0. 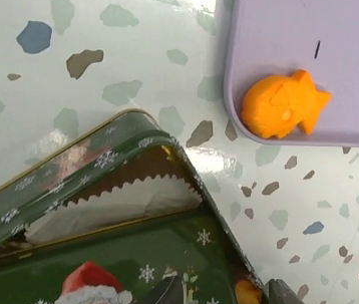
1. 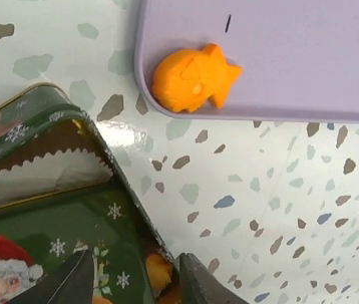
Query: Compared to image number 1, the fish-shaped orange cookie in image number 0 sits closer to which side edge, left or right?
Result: Right.
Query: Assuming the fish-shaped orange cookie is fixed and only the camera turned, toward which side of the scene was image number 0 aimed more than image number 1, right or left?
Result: Left.
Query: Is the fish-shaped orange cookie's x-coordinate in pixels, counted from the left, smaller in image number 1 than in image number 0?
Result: Yes.
